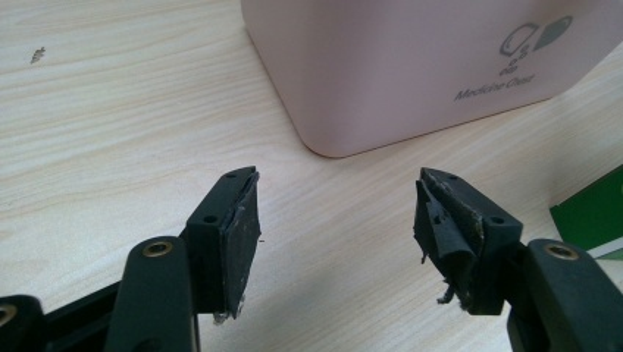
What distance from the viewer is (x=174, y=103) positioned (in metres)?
0.190

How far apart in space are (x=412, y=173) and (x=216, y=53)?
0.152m

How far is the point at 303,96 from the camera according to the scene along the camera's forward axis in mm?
153

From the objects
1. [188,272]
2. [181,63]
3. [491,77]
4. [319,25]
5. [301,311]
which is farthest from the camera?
[181,63]

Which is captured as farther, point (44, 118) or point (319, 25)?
point (44, 118)

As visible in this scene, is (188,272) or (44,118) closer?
(188,272)

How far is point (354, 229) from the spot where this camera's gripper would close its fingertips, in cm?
4.9

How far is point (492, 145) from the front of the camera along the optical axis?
7.74 inches

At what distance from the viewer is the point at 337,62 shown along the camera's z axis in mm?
122

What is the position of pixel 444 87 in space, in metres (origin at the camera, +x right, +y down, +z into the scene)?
(0.064, -0.043, 0.153)

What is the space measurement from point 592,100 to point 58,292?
1.118 feet

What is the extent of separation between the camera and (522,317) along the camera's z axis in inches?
2.57

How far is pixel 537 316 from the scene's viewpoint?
6.1cm

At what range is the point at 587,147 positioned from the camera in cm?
20.4

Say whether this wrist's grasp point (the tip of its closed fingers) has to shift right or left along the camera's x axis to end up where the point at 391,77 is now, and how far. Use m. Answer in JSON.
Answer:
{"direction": "right", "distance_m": 0.023}

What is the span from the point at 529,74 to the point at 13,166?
275mm

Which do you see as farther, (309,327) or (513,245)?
(309,327)

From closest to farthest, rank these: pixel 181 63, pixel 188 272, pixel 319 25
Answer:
pixel 188 272, pixel 319 25, pixel 181 63

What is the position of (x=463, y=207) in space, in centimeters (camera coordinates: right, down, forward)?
(3.8, 0.8, 8.0)

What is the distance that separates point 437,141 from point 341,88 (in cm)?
9.0

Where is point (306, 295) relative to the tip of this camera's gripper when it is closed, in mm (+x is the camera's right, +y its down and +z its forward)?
(-12, 44, 25)

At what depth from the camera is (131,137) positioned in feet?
0.571

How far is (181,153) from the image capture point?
171mm

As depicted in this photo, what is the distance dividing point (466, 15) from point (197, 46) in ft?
0.570

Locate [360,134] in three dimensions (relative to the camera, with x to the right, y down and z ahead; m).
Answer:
(0.025, -0.021, 0.161)

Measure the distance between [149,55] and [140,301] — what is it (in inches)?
8.00

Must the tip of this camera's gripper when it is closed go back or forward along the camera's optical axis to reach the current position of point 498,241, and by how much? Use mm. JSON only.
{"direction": "back", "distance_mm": 43}
